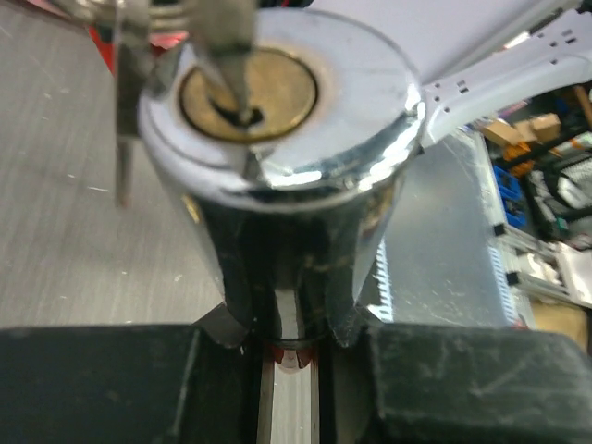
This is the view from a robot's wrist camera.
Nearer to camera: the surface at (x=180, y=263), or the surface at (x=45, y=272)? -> the surface at (x=45, y=272)
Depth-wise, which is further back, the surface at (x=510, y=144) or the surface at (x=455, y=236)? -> the surface at (x=510, y=144)
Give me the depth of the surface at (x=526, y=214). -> 297.6 centimeters
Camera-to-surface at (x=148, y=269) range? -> 34.7 centimeters
